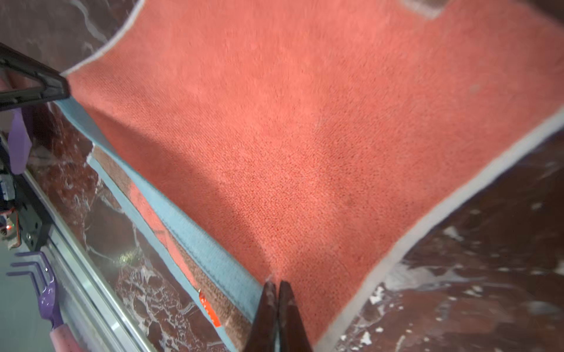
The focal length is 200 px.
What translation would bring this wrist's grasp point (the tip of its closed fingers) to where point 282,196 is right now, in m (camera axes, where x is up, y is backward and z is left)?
(0.039, -0.028, -0.005)

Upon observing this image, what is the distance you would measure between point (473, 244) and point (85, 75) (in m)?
0.291

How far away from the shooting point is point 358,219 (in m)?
0.111

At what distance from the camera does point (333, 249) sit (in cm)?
11.3

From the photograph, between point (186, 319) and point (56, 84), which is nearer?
point (56, 84)

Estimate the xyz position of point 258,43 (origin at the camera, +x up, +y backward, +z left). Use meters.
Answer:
(0.080, -0.128, 0.011)

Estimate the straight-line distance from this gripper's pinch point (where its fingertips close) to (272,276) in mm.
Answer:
18

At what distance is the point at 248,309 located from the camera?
99mm

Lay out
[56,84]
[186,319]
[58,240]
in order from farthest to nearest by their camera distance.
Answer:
1. [58,240]
2. [186,319]
3. [56,84]

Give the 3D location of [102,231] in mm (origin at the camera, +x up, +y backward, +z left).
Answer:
(-61, -236, 206)

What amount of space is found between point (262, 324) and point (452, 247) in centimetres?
11.4

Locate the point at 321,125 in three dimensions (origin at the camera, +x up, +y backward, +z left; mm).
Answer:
(28, -117, -27)

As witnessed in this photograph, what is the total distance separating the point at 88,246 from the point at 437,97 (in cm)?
37.2

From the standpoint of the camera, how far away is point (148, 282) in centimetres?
21.6

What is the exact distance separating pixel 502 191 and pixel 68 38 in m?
0.388

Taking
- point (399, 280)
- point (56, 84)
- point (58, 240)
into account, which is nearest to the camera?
point (399, 280)

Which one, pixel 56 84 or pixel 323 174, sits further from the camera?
pixel 56 84

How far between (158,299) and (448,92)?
0.290 meters

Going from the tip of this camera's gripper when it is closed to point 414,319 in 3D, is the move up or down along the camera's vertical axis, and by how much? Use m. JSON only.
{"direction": "down", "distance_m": 0.033}

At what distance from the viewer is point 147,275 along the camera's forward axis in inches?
8.45

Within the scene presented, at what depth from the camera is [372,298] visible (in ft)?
0.431

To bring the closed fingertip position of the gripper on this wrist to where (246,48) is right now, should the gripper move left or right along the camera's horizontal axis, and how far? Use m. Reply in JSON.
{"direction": "left", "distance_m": 0.018}

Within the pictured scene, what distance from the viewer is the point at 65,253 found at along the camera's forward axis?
0.273 m

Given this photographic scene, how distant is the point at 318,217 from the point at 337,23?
104 mm

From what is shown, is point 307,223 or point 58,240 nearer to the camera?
point 307,223

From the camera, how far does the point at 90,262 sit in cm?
25.4

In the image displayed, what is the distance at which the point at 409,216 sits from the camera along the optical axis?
0.106m
